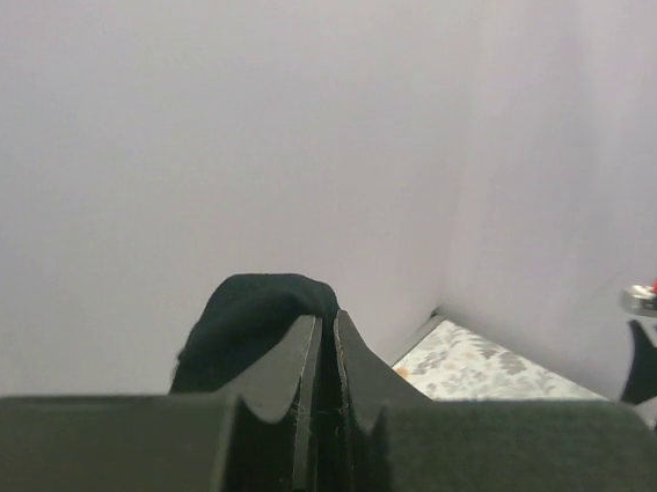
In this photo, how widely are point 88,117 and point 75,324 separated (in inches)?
7.66

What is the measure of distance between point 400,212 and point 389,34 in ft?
0.974

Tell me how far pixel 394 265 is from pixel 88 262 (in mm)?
563

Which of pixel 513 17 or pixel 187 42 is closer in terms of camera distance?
pixel 187 42

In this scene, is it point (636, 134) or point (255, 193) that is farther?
point (636, 134)

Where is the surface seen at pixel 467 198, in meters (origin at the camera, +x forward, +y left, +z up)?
(0.947, -0.289, 0.098)

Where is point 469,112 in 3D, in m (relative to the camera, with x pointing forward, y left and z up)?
(0.872, -0.270, 0.254)

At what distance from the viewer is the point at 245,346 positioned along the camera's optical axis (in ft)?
0.464

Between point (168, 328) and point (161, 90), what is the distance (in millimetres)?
257

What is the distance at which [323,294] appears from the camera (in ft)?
0.470

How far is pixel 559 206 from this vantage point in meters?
0.826

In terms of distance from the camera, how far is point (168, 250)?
19.02 inches

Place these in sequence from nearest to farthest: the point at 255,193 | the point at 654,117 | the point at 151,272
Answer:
1. the point at 151,272
2. the point at 255,193
3. the point at 654,117

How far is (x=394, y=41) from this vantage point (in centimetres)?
63.9

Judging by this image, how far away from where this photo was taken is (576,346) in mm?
895

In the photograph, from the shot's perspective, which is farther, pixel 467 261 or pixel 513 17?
pixel 467 261

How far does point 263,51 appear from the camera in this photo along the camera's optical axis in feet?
1.604

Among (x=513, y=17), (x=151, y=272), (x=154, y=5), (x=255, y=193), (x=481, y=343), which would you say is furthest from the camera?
(x=481, y=343)

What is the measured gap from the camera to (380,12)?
1.969 feet

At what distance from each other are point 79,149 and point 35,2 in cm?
10.9

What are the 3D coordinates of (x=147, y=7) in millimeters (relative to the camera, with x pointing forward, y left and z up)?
(390, 154, 203)

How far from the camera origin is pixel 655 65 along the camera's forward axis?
0.662 m

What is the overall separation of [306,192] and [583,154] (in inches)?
19.43
